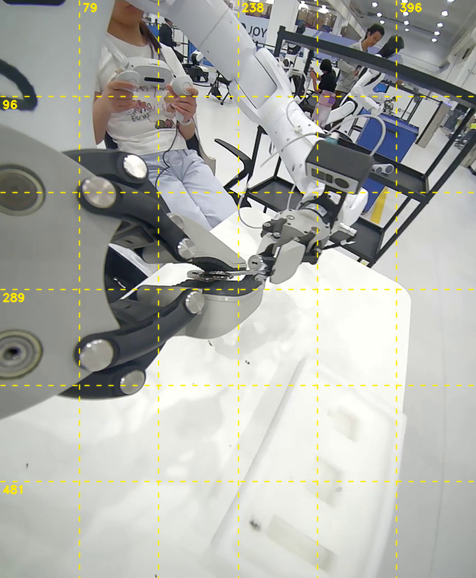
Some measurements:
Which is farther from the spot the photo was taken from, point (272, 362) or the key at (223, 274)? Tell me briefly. Point (272, 362), by depth.
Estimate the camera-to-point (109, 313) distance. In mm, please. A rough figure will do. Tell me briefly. 61 mm.
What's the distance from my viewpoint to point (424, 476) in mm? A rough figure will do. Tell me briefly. Point (424, 476) sits about 806 mm away.
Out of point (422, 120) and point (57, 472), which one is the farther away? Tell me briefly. Probably point (422, 120).
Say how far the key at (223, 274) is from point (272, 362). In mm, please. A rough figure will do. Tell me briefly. Roughly 361 mm.
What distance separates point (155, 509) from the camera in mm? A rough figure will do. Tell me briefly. The camera is 264 mm from point (155, 509).
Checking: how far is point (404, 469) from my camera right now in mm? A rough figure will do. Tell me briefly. Roughly 815 mm.
